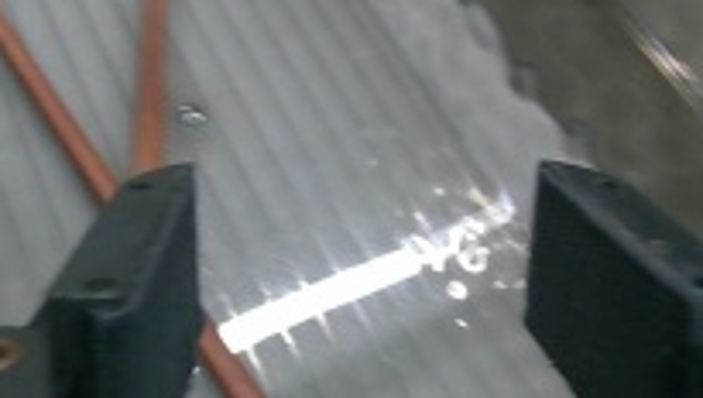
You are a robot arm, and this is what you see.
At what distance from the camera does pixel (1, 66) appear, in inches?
approximately 8.2 in
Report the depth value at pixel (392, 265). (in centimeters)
approximately 20.8 cm
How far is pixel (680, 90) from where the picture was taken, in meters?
approximately 0.161 m
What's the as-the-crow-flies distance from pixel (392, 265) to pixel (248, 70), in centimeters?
approximately 7.5 cm
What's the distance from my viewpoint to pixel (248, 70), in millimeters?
approximately 228 mm
